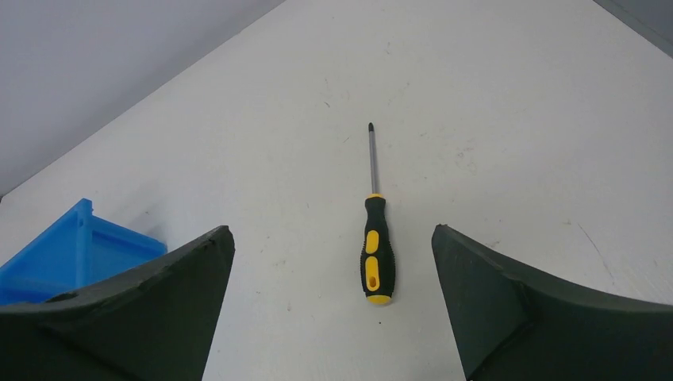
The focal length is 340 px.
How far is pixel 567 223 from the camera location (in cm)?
26.5

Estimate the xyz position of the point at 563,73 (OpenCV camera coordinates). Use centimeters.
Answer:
(21.2, -11.3, 31.8)

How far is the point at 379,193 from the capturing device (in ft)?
1.147

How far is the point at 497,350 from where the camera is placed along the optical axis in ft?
0.300

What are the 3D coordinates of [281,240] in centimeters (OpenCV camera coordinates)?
(-6.1, 5.1, 37.9)

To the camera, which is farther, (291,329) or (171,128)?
(171,128)

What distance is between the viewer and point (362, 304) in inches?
12.18

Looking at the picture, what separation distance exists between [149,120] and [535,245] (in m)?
0.637

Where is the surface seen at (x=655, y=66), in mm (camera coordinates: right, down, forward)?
(267, -107, 286)

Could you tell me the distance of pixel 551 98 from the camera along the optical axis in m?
0.313

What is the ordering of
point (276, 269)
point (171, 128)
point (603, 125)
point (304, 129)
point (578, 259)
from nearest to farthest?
point (578, 259) < point (603, 125) < point (276, 269) < point (304, 129) < point (171, 128)

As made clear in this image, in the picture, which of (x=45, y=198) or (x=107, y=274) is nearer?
(x=107, y=274)

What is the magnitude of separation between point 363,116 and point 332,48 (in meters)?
0.144

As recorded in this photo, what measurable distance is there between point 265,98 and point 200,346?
43.5cm

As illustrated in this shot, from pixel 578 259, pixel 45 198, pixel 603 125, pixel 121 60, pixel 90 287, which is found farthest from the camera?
pixel 45 198

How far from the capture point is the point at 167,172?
1.742ft

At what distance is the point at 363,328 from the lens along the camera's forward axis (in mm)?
300

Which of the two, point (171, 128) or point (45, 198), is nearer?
point (171, 128)

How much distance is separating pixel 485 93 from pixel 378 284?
220 millimetres

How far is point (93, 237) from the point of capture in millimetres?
372

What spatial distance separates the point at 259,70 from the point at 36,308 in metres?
0.522

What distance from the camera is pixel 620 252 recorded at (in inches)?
9.55

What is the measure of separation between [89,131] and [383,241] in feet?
2.401
